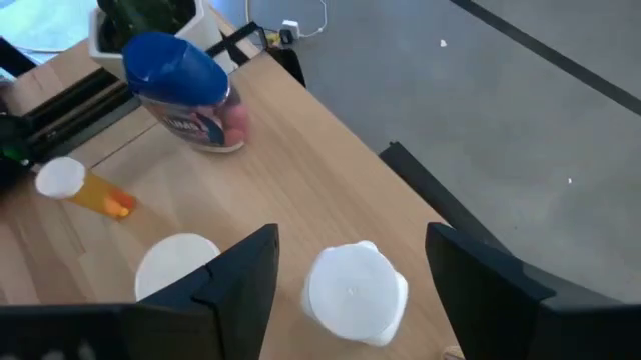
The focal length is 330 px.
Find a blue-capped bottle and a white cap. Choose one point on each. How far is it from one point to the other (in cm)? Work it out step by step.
Blue-capped bottle: pixel (178, 81), depth ≈ 19.5 cm
White cap: pixel (61, 175), depth ≈ 20.2 cm
Difference across the image ≈ 9.6 cm
Depth difference = 20.2 − 19.5 = 0.7 cm
Straight-line distance = √(difference across the image² + depth difference²) = √(9.6² + 0.7²) = 9.6 cm
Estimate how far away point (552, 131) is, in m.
1.326
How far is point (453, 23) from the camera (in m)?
1.615
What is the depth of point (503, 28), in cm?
156.9
